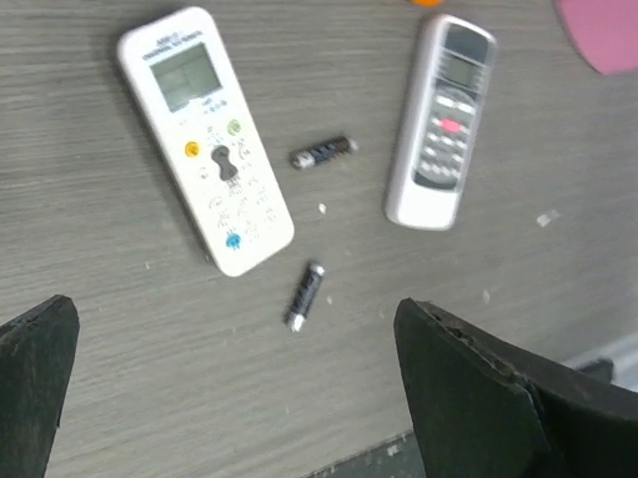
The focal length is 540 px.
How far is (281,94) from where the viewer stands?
305mm

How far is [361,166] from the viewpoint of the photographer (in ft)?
1.146

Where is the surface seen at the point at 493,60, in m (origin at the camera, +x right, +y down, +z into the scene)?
(0.123, -0.127, 0.401)

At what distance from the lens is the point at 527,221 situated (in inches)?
18.24

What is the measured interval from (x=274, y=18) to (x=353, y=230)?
0.456ft

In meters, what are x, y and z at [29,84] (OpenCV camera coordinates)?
(-0.130, -0.070, 0.228)

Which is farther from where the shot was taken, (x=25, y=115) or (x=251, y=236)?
(x=251, y=236)

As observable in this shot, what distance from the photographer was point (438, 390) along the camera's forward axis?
122 mm

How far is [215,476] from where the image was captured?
1.093 feet

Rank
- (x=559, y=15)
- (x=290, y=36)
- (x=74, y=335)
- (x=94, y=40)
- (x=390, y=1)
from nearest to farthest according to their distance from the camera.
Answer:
(x=74, y=335) → (x=94, y=40) → (x=290, y=36) → (x=390, y=1) → (x=559, y=15)

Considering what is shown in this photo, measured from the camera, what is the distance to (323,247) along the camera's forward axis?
13.60 inches

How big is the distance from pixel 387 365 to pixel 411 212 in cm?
11.7

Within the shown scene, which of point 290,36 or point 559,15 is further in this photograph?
point 559,15

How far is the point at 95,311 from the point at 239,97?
13.1 centimetres

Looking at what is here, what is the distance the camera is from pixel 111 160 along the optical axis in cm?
25.7

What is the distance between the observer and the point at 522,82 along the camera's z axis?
42.4 centimetres

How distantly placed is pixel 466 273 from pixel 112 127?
0.290m

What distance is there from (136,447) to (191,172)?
0.162 m

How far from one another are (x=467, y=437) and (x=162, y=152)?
213 millimetres

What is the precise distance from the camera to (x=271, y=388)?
34.4cm

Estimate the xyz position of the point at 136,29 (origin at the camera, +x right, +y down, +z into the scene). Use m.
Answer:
(-0.082, -0.094, 0.233)

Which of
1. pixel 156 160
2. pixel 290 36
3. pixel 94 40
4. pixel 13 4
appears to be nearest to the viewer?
pixel 13 4

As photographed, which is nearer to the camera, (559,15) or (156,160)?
(156,160)
